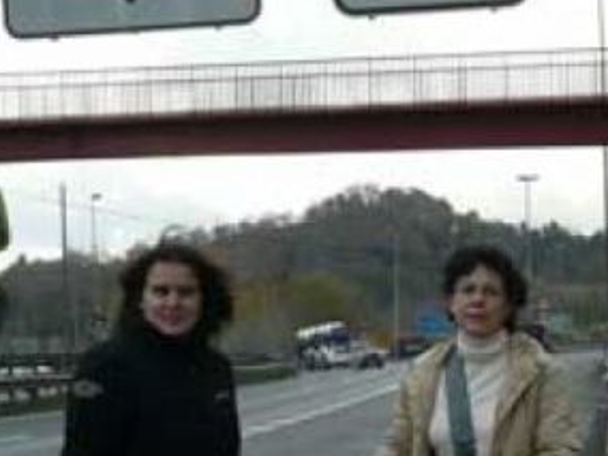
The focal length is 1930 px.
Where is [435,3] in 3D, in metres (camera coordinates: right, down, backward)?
(1.06, -1.81, -15.50)

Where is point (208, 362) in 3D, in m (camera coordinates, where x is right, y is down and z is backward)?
(-0.25, 0.36, -5.18)

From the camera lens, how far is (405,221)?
71.7 meters

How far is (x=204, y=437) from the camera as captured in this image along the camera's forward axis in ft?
16.6

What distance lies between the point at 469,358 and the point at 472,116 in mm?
39539

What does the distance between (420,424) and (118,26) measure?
11.7 m

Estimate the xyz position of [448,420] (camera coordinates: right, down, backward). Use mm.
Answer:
(402, 535, -5369)

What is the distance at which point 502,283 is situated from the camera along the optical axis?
540 cm

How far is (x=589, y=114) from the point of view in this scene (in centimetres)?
4439

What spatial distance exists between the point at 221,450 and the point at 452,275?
2.81ft

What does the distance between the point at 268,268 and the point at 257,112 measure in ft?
103

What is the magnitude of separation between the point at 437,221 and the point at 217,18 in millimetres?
55092

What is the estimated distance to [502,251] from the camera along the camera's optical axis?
18.3 feet

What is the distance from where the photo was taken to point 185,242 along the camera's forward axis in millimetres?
5351

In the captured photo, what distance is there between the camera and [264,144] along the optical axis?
151ft

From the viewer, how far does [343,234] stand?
261 ft

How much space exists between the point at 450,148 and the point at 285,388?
14813 mm

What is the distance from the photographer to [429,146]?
1775 inches
